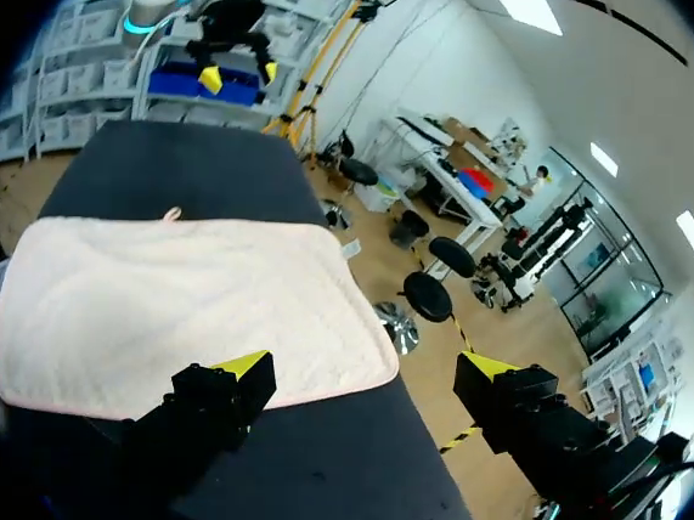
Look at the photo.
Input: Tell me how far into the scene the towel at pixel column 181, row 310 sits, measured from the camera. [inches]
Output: Somewhere near 11.9 inches.
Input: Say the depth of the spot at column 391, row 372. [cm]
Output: Looks like 38.3 centimetres.
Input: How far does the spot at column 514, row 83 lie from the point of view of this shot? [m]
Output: Looks like 2.198 metres.
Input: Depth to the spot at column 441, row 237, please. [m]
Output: It's roughly 1.265 metres from the lens.
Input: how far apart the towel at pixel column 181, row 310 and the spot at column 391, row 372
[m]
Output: approx 0.336 metres
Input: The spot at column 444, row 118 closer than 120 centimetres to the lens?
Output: no
